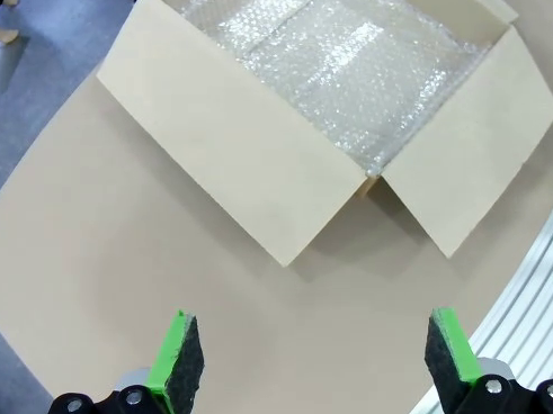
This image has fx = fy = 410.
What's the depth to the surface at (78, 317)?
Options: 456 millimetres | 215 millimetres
456 millimetres
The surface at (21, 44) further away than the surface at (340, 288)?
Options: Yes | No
Yes
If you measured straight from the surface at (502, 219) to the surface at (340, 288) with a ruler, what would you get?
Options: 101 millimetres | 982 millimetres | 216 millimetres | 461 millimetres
216 millimetres
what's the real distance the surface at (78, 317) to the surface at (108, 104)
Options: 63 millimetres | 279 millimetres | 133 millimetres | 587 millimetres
279 millimetres
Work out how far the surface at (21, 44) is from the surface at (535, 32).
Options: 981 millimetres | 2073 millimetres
2073 millimetres
